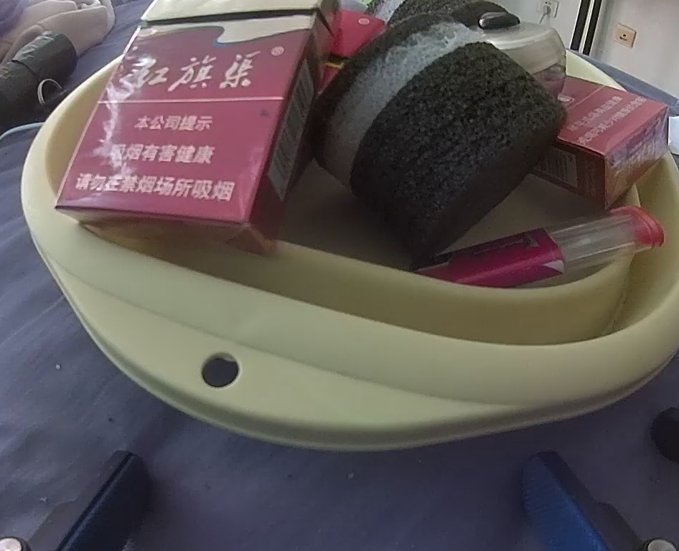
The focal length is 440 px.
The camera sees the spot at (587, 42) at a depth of 140.6cm.
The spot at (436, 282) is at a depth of 10.4cm.
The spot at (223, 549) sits 8.7cm from the camera.
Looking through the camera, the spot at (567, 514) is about 7.6cm away.
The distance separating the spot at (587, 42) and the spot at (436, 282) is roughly 190.0cm.
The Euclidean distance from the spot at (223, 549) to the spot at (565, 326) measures 10.4cm.
